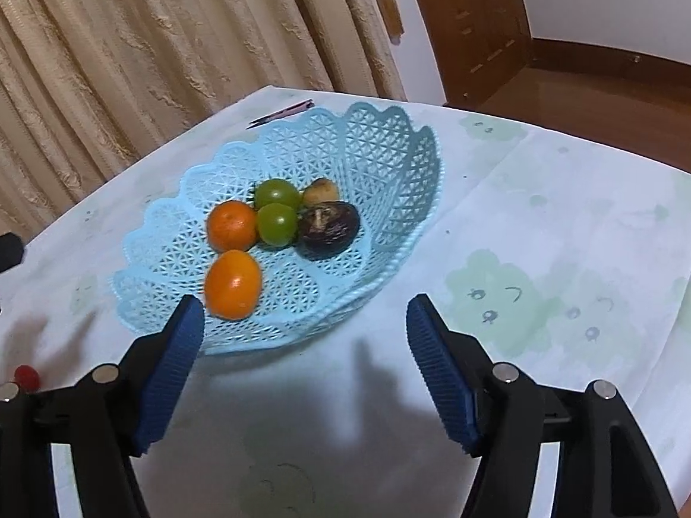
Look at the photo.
**Question:** Which way should the orange at pixel <234, 278> slide to get farther from the centre of the photo, left or right?
**Answer:** left

**Question:** If you cut the photo in half but wanted to keep the orange at pixel <234, 278>, which half would you keep, left or right?
**Answer:** left

